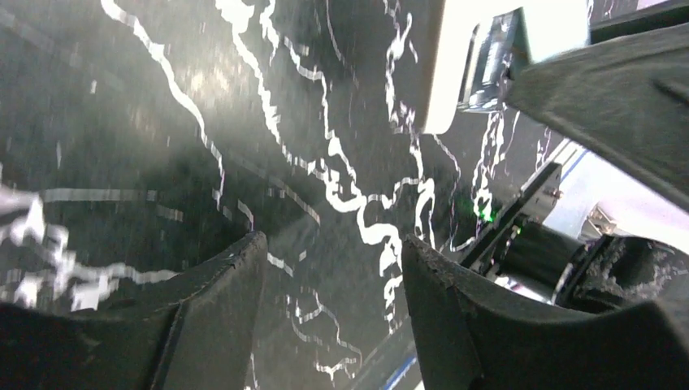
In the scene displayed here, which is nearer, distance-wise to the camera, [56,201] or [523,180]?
[56,201]

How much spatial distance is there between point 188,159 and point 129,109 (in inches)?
0.96

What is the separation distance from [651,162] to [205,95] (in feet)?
0.461

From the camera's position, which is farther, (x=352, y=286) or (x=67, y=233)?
(x=352, y=286)

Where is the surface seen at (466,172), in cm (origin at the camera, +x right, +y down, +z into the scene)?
(9.4, -1.9, 25.6)

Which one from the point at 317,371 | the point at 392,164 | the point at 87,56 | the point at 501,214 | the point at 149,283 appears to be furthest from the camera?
the point at 501,214

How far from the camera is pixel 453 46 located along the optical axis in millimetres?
105

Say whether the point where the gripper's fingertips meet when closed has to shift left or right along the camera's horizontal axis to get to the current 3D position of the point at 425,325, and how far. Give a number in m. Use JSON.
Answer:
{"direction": "right", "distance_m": 0.030}

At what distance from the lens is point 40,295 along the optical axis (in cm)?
10.9

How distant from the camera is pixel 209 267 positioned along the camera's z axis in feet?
0.334

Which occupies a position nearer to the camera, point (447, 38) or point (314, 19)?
point (447, 38)

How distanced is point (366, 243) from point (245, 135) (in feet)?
0.345

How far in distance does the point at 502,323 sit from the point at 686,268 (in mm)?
295

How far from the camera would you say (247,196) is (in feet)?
0.475

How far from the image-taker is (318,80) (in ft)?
0.477

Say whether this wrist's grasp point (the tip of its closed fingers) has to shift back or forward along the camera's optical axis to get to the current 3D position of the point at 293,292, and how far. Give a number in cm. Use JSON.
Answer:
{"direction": "forward", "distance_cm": 3.6}

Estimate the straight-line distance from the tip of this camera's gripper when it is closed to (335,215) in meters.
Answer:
0.035

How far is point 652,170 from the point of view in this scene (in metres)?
0.102

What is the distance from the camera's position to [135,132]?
10.9cm

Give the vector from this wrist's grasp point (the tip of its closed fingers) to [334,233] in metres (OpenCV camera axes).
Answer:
(0.000, 0.001, 0.039)

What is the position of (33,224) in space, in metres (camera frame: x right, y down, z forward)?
(-0.089, 0.008, 0.102)

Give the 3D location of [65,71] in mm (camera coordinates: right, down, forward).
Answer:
(-73, -34, 93)

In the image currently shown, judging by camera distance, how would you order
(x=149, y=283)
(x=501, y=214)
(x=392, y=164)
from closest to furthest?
(x=149, y=283), (x=392, y=164), (x=501, y=214)

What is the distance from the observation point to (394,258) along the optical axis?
0.777 ft

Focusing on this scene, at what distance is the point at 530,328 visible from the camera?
0.051m

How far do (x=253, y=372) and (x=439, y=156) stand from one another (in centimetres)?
16.8

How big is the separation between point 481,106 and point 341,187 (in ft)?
0.252
